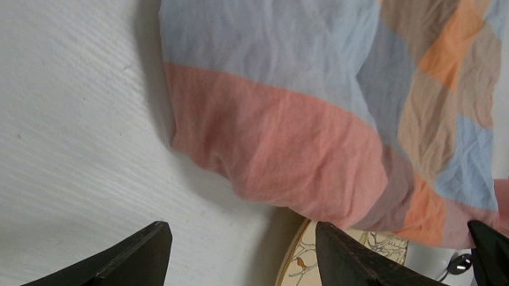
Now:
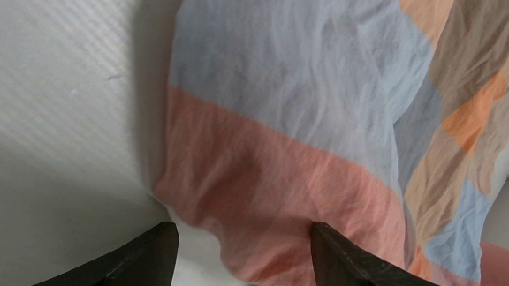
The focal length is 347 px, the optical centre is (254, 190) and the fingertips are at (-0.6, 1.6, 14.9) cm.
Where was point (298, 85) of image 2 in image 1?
[252, 44]
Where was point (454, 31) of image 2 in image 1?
out of view
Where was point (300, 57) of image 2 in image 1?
[252, 25]
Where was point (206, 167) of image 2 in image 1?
[200, 114]
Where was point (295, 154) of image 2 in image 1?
[261, 93]
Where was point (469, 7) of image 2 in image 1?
out of view
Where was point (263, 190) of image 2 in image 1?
[241, 122]
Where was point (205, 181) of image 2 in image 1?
[202, 125]
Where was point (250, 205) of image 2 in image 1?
[235, 136]
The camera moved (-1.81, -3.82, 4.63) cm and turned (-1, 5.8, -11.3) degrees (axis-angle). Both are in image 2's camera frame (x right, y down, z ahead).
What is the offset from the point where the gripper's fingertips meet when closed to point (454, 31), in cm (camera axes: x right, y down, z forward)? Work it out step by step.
Same point in image 1: out of view, so can't triangulate
Depth ≈ 26.0 cm
Right of the camera ≈ 15.2 cm
Down from the camera ≈ -12.1 cm
From the fingertips = (right, down, depth) - fingertips = (15.2, -12.1, 26.0) - (-0.6, 1.6, 14.9) = (15.8, -13.7, 11.1) cm
Is that point where the fingertips would close? no
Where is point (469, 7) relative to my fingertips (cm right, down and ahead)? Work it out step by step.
Same point in image 1: out of view, so can't triangulate
Depth ≈ 25.9 cm
Right of the camera ≈ 16.3 cm
Down from the camera ≈ -13.9 cm
From the fingertips = (right, down, depth) - fingertips = (16.3, -13.9, 25.9) - (-0.6, 1.6, 14.9) = (16.9, -15.5, 11.0) cm
Is that point where the fingertips would close? no
